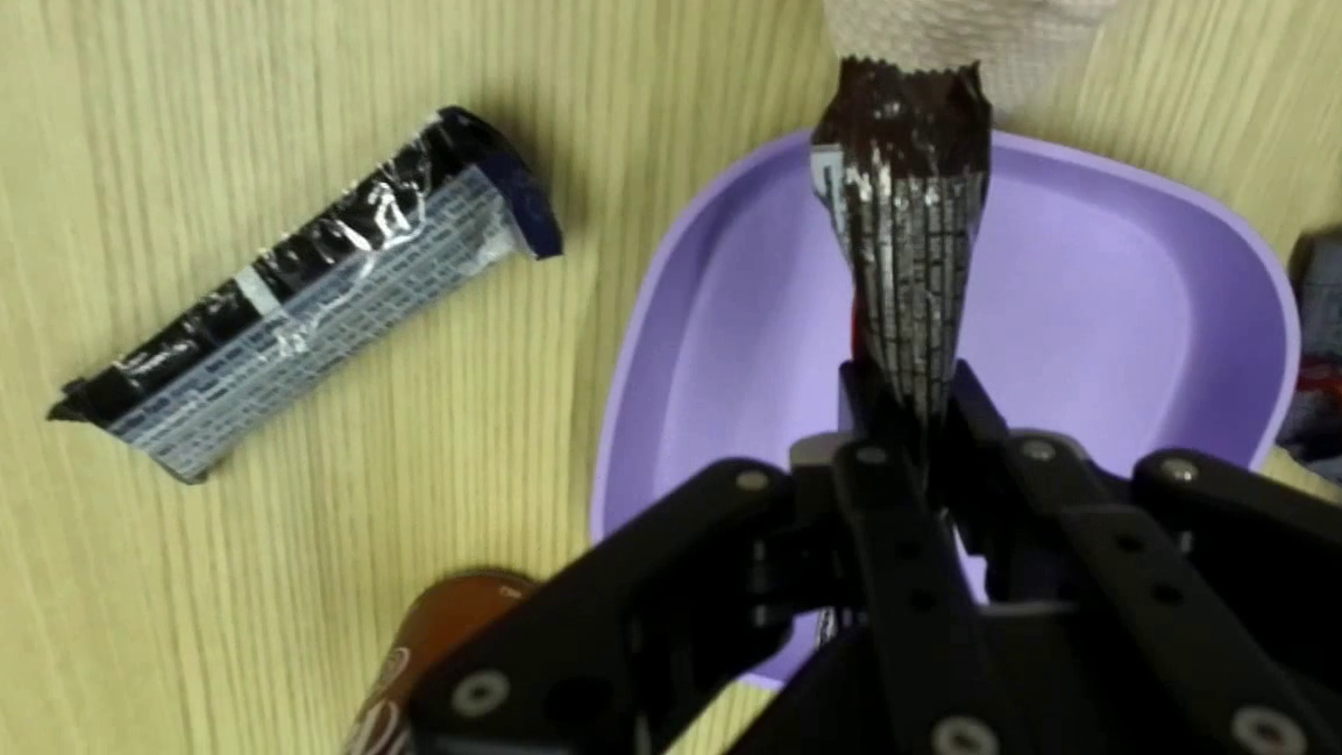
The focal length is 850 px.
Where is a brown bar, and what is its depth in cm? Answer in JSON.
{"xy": [915, 232], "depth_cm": 14.1}
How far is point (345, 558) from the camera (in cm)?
28.4
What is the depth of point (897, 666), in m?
0.077
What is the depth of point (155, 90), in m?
0.222
